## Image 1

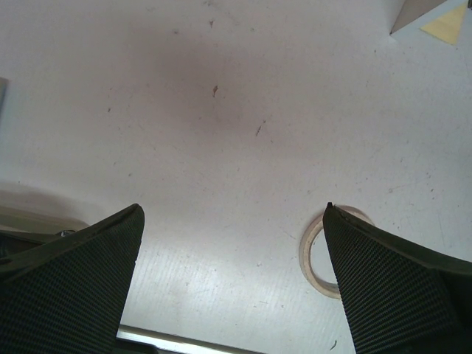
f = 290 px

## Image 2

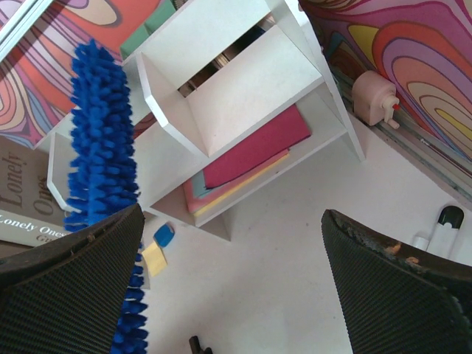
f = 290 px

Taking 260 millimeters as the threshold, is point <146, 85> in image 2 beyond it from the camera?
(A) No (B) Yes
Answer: B
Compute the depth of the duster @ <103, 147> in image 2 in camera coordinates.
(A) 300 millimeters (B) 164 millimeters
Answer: A
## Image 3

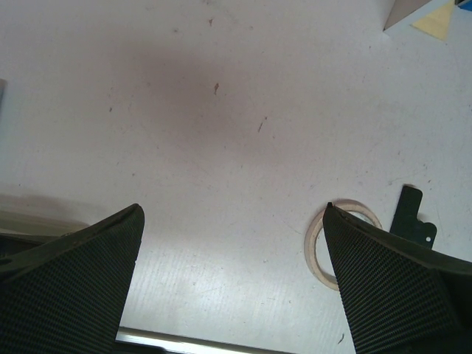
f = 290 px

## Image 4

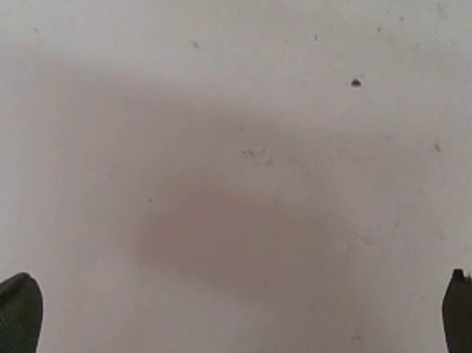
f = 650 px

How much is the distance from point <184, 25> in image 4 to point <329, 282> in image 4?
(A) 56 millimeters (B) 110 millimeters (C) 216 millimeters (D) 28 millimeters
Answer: B
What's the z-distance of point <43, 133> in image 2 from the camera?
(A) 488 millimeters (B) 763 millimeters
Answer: B
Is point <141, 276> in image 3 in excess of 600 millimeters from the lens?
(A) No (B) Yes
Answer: A
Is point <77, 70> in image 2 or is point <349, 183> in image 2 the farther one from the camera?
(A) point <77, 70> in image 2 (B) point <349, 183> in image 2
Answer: B
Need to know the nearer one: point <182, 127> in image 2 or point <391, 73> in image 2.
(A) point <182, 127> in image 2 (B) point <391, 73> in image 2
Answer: A
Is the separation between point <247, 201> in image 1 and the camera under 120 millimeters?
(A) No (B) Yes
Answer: A
